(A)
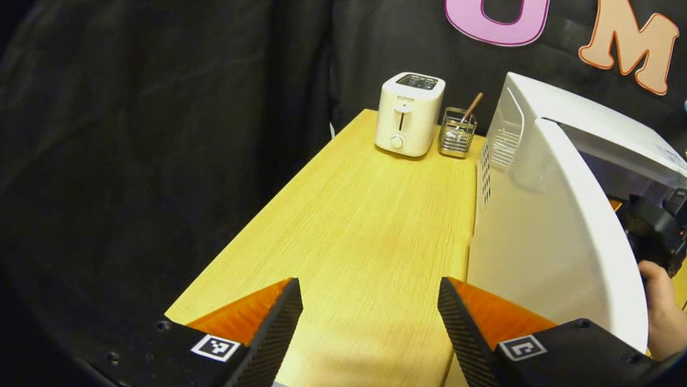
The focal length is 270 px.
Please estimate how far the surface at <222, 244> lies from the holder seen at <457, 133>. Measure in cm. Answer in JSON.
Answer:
{"estimate_cm": 62.2}
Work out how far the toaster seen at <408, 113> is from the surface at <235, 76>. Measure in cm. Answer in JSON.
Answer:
{"estimate_cm": 35.5}
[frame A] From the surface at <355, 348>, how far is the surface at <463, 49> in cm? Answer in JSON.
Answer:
{"estimate_cm": 77.9}
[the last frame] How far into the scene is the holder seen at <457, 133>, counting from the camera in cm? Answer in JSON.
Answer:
{"estimate_cm": 57.0}
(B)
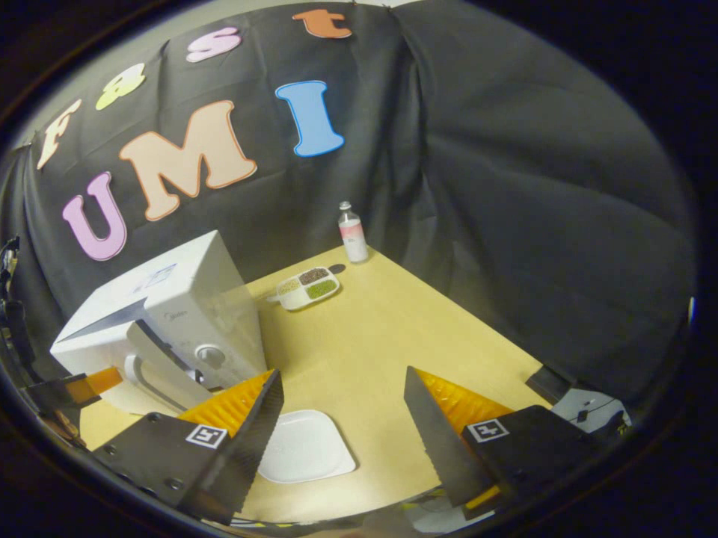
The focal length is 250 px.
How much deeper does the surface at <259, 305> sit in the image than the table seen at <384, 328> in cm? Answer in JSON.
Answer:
{"estimate_cm": 15.7}
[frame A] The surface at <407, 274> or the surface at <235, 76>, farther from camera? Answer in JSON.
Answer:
{"estimate": "surface at <235, 76>"}
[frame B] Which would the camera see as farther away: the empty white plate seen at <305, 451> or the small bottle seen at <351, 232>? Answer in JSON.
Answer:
{"estimate": "small bottle"}
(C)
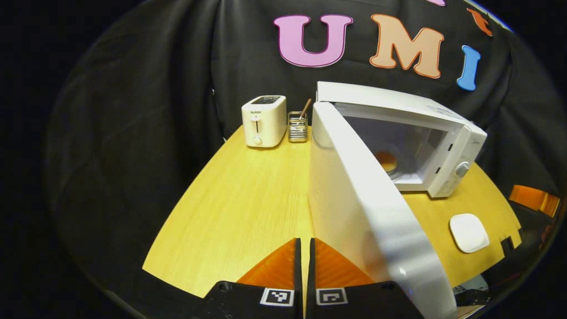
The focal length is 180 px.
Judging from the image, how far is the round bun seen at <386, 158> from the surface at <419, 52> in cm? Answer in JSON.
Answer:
{"estimate_cm": 57.2}
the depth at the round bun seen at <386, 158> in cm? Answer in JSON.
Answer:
{"estimate_cm": 40.9}
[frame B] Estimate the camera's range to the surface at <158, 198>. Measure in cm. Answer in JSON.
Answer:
{"estimate_cm": 46.5}
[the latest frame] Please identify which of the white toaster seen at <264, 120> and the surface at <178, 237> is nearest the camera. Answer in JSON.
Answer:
{"estimate": "surface at <178, 237>"}
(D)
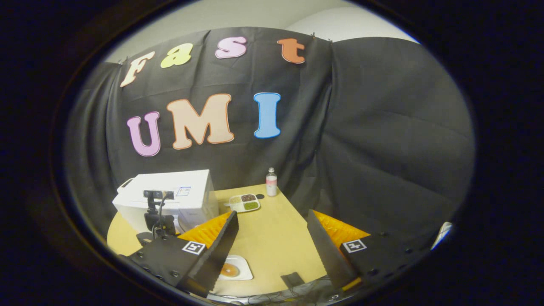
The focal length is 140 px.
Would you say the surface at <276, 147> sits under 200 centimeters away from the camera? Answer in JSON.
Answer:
{"estimate": true}
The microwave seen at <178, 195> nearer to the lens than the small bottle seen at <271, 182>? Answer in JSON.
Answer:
{"estimate": true}
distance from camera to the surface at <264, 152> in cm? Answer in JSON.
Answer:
{"estimate_cm": 83.4}
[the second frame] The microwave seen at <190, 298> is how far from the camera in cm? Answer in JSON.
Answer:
{"estimate_cm": 22.8}
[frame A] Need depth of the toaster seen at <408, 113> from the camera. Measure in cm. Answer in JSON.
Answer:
{"estimate_cm": 49.9}
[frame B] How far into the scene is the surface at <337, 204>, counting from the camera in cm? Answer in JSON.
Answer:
{"estimate_cm": 71.8}
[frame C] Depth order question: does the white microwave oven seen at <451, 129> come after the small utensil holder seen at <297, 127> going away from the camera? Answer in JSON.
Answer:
{"estimate": false}
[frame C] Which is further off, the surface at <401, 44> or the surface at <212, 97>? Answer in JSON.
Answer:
{"estimate": "surface at <212, 97>"}
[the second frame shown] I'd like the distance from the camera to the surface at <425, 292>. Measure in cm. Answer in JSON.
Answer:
{"estimate_cm": 48.7}
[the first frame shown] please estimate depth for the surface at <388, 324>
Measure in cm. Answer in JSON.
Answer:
{"estimate_cm": 28.1}
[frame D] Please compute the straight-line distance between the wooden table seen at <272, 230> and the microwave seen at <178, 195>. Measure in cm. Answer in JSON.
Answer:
{"estimate_cm": 40.2}
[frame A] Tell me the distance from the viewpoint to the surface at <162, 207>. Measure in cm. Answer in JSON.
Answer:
{"estimate_cm": 39.7}
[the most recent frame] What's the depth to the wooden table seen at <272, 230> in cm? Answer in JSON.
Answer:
{"estimate_cm": 49.8}
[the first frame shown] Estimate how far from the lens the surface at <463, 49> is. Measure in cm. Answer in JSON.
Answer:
{"estimate_cm": 57.1}
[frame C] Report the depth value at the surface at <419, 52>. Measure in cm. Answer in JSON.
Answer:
{"estimate_cm": 43.4}
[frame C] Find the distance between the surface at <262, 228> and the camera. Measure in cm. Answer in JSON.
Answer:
{"estimate_cm": 33.1}
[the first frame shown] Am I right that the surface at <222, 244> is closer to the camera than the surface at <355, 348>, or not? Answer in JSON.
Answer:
{"estimate": false}
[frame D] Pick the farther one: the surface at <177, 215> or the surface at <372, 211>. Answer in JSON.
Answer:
{"estimate": "surface at <372, 211>"}
